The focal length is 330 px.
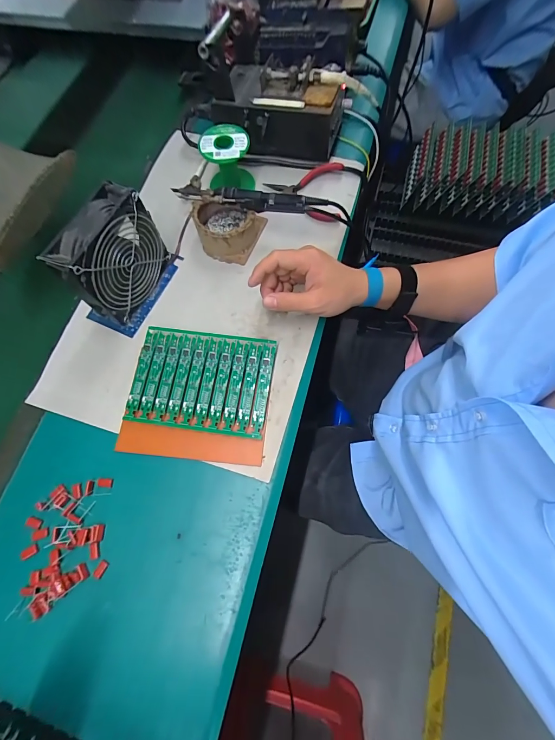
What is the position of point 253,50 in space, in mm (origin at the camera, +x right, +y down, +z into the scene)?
(-39, -527, 537)

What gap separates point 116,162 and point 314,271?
465 mm

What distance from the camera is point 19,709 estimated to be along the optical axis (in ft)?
0.995

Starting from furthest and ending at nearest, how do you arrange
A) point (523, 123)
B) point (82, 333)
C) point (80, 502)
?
point (523, 123)
point (82, 333)
point (80, 502)

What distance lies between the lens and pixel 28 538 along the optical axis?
1.154ft

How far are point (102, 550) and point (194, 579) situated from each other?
10.4 centimetres

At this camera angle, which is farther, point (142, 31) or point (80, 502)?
point (142, 31)

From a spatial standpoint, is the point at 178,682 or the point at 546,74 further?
the point at 546,74

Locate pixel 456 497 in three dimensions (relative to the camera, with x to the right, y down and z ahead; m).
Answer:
(0.157, 0.111, 0.286)

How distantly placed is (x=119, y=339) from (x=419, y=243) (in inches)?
27.40

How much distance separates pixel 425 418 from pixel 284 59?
1.957 feet

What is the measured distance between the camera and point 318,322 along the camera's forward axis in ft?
1.337

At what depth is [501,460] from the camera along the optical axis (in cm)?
25.0

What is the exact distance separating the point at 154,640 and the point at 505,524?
0.337 m

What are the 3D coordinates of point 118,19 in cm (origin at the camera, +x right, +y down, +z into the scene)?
(-28.1, -62.3, 58.0)

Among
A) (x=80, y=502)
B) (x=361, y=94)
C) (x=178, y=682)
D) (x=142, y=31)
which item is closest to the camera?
(x=178, y=682)

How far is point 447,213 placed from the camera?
2.546ft

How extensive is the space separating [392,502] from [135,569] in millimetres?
370

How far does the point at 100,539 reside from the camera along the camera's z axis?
348mm

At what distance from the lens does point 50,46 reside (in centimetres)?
62.1

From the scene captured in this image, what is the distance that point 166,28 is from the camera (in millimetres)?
572

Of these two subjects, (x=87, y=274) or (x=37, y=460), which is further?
(x=37, y=460)

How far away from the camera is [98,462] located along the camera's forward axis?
0.377 meters
